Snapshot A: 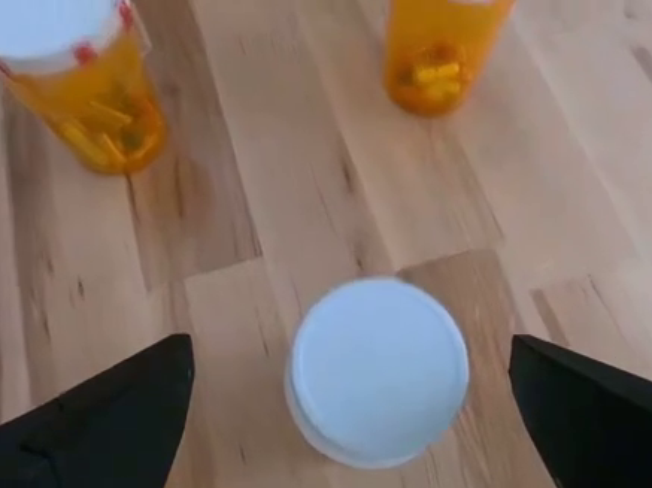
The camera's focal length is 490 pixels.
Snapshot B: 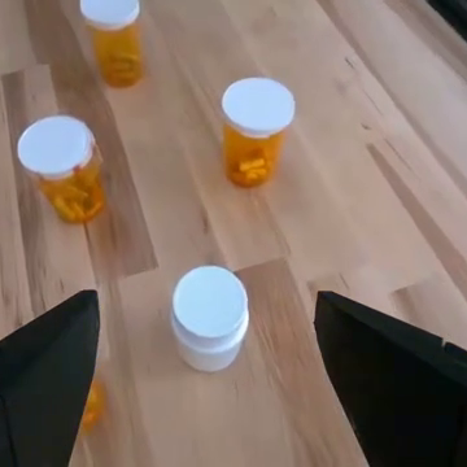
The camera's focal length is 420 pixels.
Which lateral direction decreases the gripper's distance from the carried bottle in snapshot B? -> left
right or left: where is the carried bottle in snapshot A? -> right
